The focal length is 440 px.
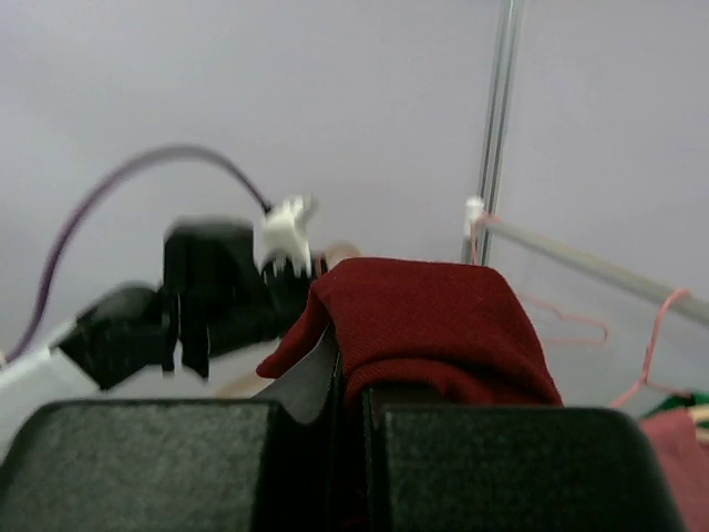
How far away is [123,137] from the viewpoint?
626 millimetres

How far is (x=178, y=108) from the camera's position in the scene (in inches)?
25.14

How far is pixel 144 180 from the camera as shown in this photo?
0.67 metres

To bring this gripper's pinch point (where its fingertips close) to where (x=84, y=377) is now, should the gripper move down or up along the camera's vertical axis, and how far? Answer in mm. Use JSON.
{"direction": "down", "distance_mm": 70}

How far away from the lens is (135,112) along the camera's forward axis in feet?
2.03

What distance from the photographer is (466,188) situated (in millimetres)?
894

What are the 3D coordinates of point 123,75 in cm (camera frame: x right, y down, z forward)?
(-32.9, -26.9, 59.7)

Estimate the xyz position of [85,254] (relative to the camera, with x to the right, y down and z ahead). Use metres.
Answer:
(-0.427, -0.023, 0.670)

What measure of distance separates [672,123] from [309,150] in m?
0.54

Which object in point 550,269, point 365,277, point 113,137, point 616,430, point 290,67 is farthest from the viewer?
point 550,269

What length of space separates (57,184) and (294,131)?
35.9cm

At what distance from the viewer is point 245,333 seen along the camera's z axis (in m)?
0.38

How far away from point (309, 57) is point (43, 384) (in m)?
0.57

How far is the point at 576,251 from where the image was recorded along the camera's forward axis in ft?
2.51

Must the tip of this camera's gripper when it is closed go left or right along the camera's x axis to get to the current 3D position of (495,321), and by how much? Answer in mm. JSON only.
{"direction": "right", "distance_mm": 34}

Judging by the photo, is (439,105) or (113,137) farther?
(439,105)

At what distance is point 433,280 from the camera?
0.11 meters

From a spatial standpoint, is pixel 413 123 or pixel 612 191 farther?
pixel 413 123

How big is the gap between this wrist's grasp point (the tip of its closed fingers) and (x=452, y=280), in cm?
4.6

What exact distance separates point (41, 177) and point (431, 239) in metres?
0.67

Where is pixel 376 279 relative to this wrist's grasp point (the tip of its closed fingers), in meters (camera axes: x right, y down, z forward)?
(0.006, -0.014, -0.035)

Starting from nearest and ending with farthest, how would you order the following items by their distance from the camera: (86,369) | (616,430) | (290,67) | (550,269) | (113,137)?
(616,430), (86,369), (113,137), (290,67), (550,269)

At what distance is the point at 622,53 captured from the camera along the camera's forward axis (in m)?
0.65

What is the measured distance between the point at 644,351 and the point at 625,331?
0.04m

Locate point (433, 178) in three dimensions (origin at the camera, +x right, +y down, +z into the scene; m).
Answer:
(0.145, -0.176, 0.851)

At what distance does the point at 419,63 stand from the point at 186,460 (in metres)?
0.82

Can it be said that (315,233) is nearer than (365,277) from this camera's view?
No
